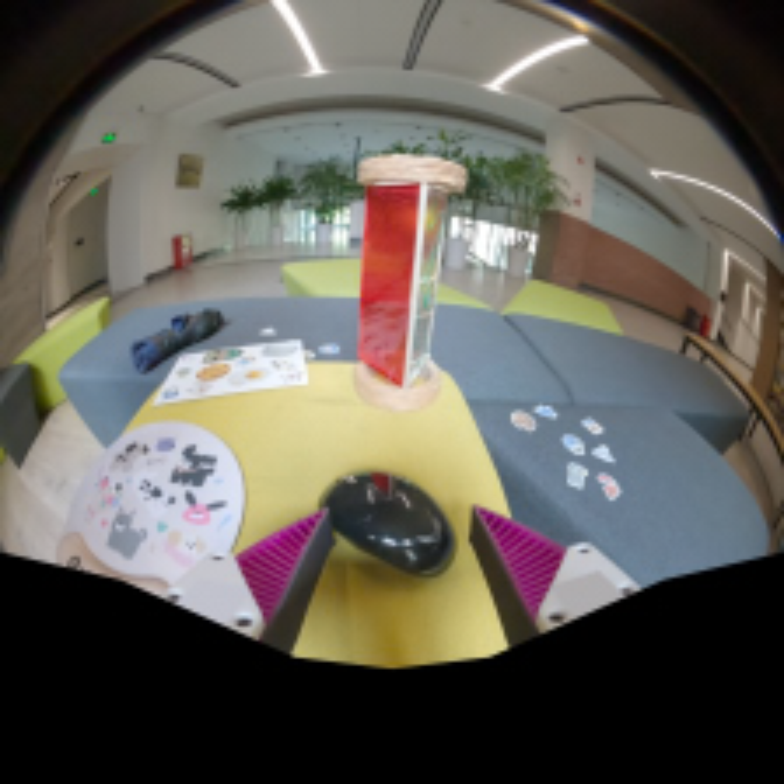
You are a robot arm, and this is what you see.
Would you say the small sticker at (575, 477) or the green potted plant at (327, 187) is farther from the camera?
The green potted plant
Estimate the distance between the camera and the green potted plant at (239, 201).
480.8 centimeters
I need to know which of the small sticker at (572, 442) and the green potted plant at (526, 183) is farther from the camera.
The green potted plant
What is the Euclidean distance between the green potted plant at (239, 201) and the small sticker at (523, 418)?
679.9 centimeters
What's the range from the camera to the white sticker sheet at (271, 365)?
39.1 centimeters
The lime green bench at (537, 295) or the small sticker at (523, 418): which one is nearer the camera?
The small sticker
